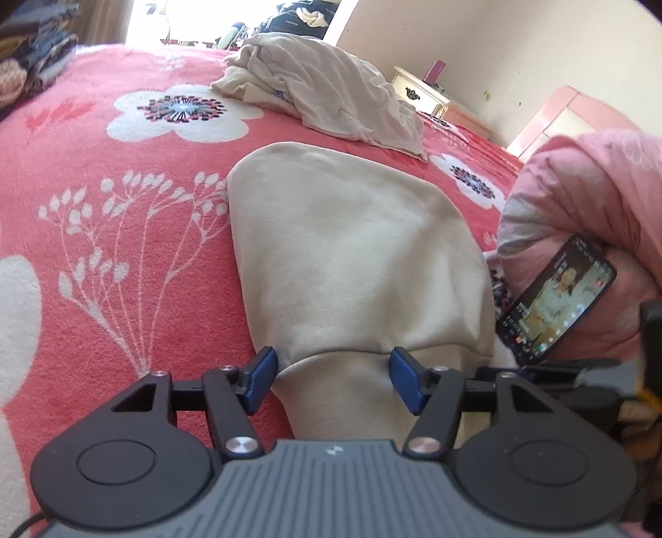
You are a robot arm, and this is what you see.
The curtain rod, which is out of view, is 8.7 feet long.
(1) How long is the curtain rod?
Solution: 8.7 feet
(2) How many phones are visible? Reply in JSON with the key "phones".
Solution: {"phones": 1}
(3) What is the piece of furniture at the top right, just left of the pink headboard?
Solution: It is a pale bedside cabinet with a drawer and a dark handle.
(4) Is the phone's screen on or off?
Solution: It is on.
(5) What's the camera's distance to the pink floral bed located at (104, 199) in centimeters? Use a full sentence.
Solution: The camera depth at the pink floral bed located at (104, 199) is 20.4 centimetres.
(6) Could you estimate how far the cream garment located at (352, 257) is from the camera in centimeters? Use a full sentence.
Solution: The range from the camera to the cream garment located at (352, 257) is 18.3 centimetres.
